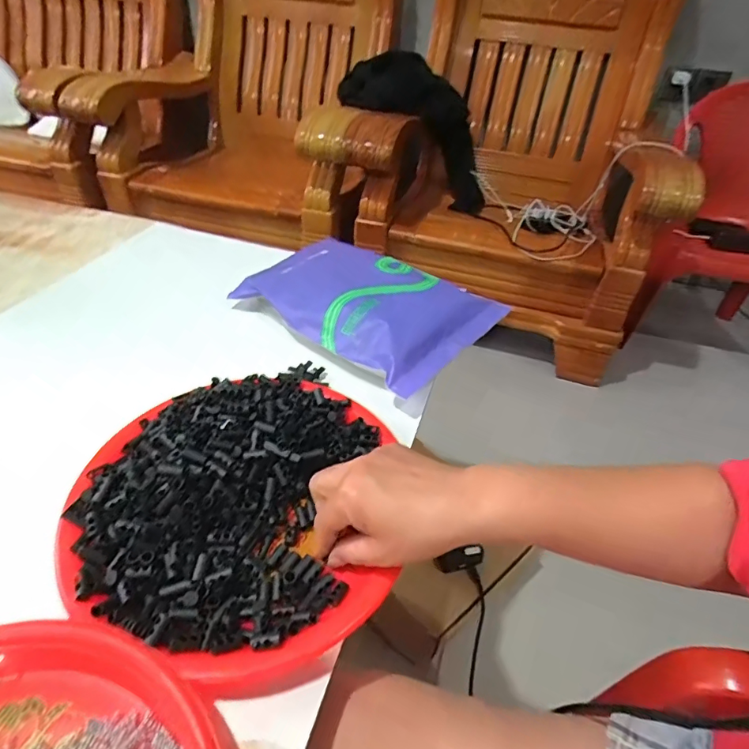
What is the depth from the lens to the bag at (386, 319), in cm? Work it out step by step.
Edge pixels: (229, 294), (508, 312)
True size across the view ~ 34.3 cm
Apparent size = sqrt((508 - 229)**2 + (312 - 294)**2) = 280 px
Focal length ~ 480 px
Distance from the camera = focal length * true size / apparent size = 480 * 34.3 / 280 = 58.8 cm
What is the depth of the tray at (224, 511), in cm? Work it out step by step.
Edge pixels: (56, 574), (397, 574)
True size across the view ~ 26.6 cm
Apparent size = 397 - 56 = 341 px
Distance from the camera = focal length * true size / apparent size = 480 * 26.6 / 341 = 37.4 cm
